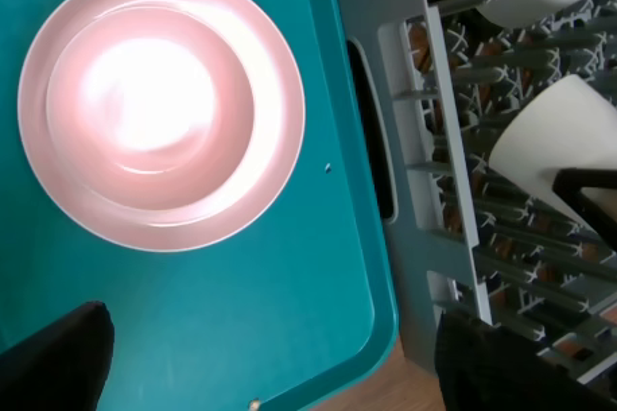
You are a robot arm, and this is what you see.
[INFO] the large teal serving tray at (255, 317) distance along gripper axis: 19.3 centimeters
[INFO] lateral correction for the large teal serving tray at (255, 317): left
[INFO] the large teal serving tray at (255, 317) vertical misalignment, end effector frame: down by 19.0 centimeters
